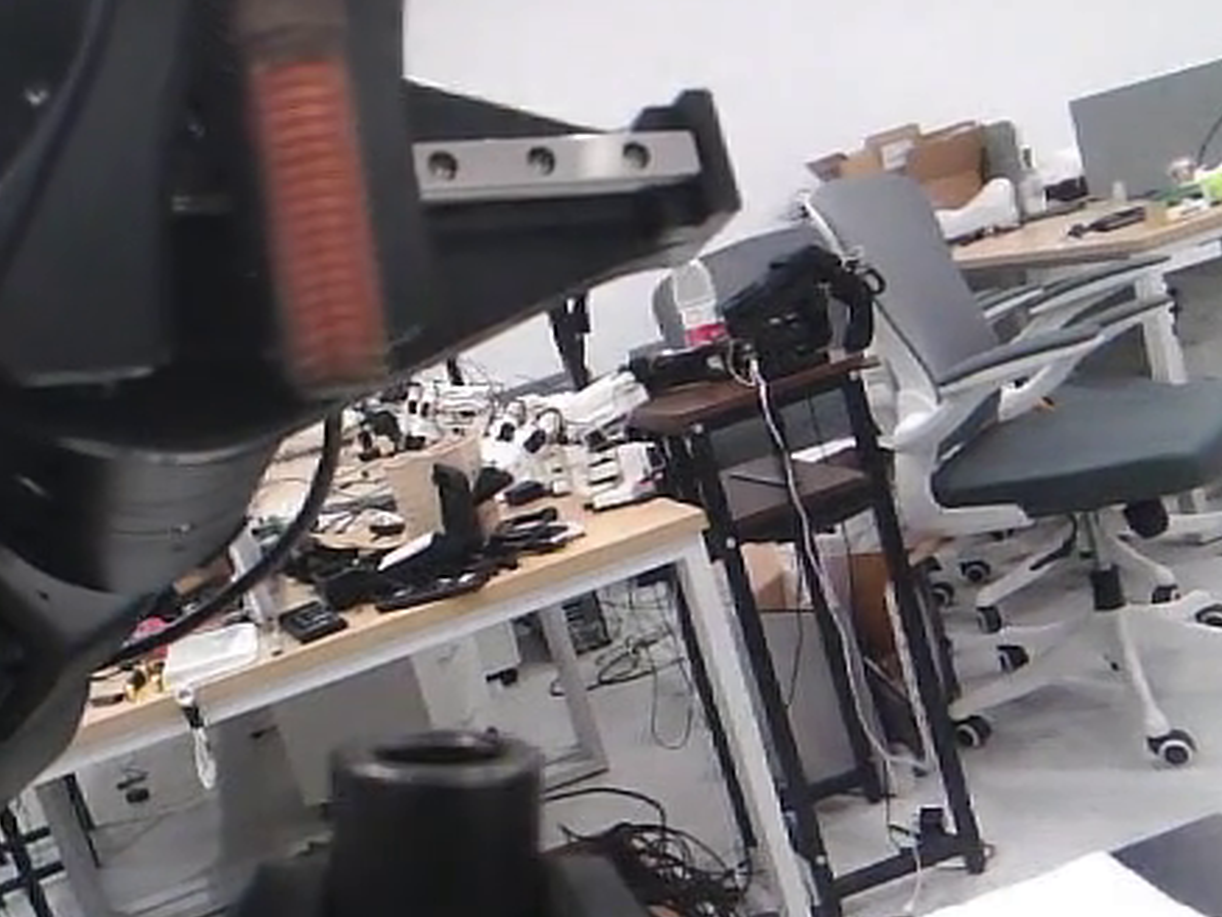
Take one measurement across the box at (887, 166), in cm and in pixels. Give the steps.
Real size ≈ 50.4 cm
Opposite edges: (809, 166), (982, 166)
Apparent size = 982 - 809 = 173 px
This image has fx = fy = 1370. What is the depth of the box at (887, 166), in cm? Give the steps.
Distance from the camera = focal length × real size / apparent size = 1370 × 50.4 / 173 = 399.1 cm
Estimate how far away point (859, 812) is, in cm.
231.4
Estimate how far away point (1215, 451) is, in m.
2.164
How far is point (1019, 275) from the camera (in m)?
3.279
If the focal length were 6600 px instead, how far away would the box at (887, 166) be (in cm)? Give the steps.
Distance from the camera = focal length × real size / apparent size = 6600 × 50.4 / 173 = 1922.8 cm
